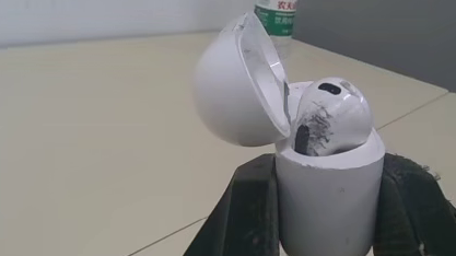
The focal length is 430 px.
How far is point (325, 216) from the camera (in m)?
0.077
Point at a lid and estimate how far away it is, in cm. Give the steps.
Position in the image: (230, 82)
Endpoints: (225, 27), (254, 145)
Apparent span = √((254 - 225)² + (145 - 27)²) = 122 px
Physical span ≈ 2.2 cm
Depth = focal length · physical span / apparent span = 430 · 2.2 / 122 = 7.8 cm
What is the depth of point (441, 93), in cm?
67.5
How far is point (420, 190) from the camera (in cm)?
7.3
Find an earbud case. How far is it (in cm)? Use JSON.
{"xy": [326, 219], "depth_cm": 7.7}
